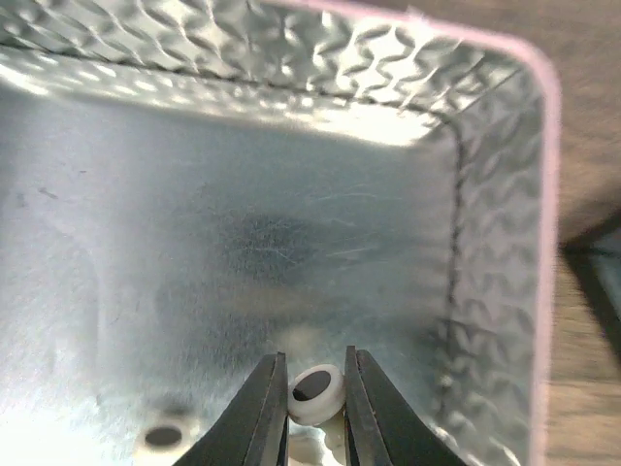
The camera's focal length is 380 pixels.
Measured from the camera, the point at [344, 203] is 5 in away.
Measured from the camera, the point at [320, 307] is 5 in away.
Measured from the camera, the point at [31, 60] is 5 in away.
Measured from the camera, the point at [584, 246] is 5 in away.
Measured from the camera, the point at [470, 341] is 5 in away.
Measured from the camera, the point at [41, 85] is 5 in away.
